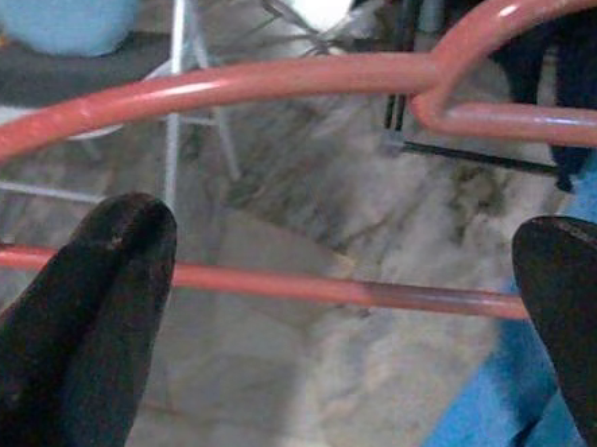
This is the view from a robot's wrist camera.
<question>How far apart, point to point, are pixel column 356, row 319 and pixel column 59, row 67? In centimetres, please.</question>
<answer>Around 68.2 cm, point to point.</answer>
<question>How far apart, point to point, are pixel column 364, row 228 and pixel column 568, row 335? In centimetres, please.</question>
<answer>Around 109.8 cm, point to point.</answer>
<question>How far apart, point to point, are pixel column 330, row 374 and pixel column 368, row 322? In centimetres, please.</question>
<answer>Around 12.5 cm, point to point.</answer>
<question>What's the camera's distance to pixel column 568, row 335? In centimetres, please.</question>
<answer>Pixel column 568, row 335 sits about 8.4 cm away.</answer>
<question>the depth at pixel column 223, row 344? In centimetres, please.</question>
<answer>About 96.5 cm.</answer>
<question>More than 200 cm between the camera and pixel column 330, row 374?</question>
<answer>No.</answer>
